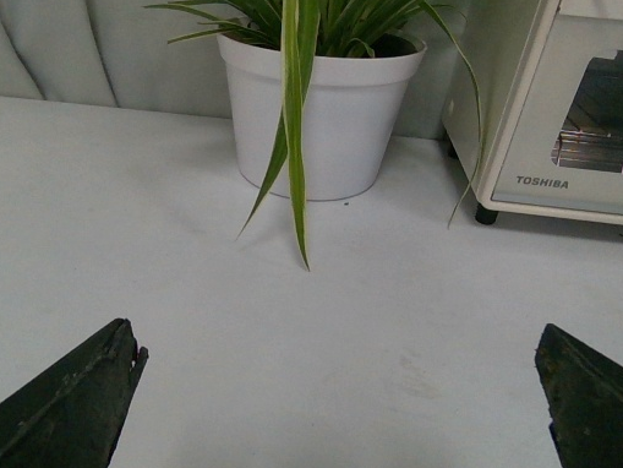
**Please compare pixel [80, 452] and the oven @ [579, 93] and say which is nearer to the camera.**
Should be pixel [80, 452].

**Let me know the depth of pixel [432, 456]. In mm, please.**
235 millimeters or so.

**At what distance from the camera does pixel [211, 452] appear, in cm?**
Depth: 22.3 centimeters.

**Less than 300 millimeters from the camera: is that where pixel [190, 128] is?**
no

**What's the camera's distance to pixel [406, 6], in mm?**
I'd estimate 382 millimeters.

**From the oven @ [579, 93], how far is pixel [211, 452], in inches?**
About 13.1 inches, straight-line.

